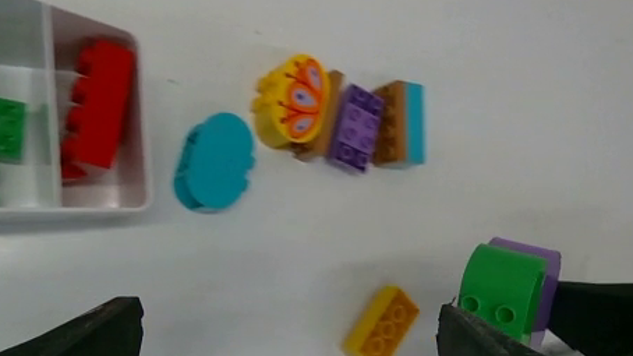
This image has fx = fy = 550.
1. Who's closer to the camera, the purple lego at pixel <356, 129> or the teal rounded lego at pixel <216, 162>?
The teal rounded lego.
